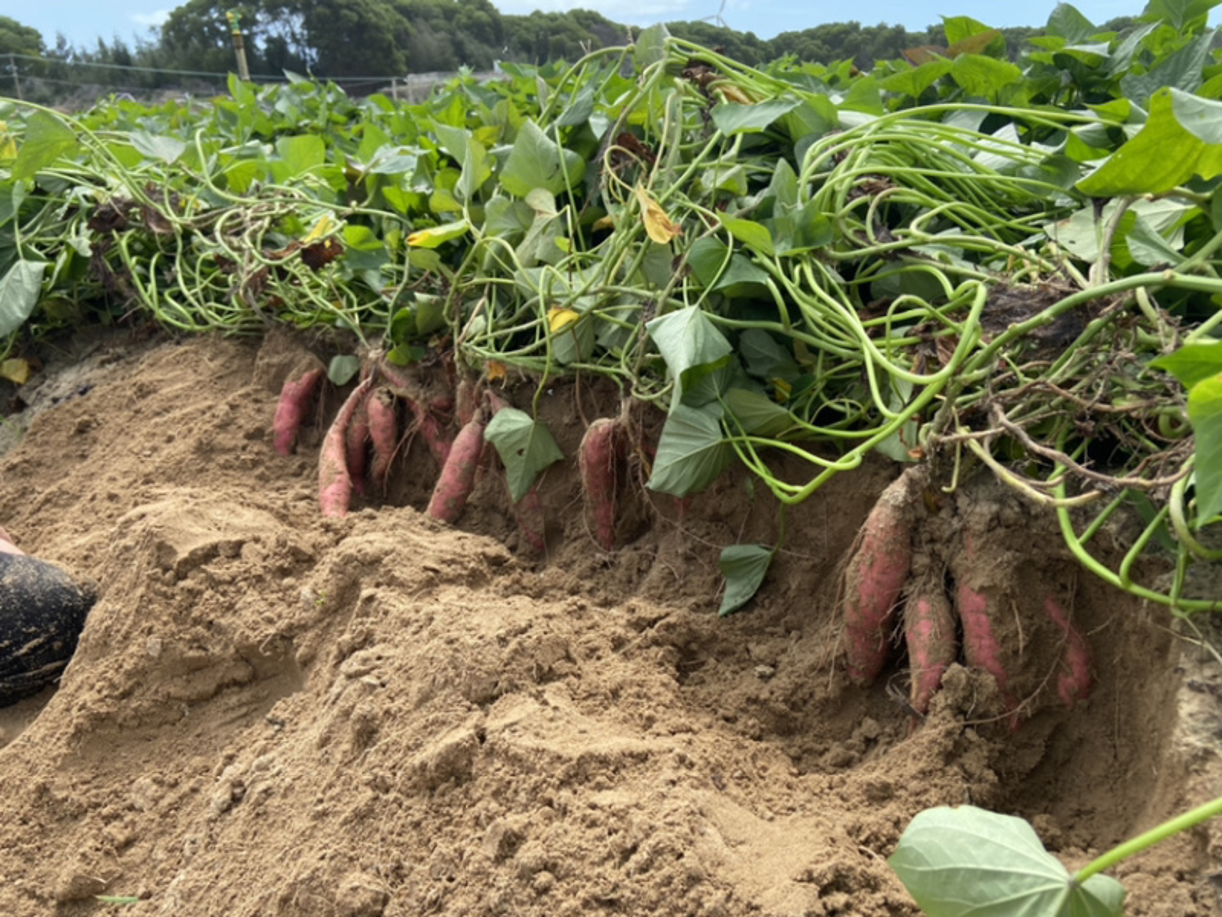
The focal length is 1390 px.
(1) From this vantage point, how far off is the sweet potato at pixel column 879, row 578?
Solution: 1.229 m
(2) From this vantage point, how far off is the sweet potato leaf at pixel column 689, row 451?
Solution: 1.349 m
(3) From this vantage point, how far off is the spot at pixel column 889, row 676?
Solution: 1.276 m
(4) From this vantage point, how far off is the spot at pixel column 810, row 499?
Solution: 1.381 m
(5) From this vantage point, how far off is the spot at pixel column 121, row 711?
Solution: 1.410 m
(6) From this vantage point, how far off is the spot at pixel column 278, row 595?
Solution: 1.466 m
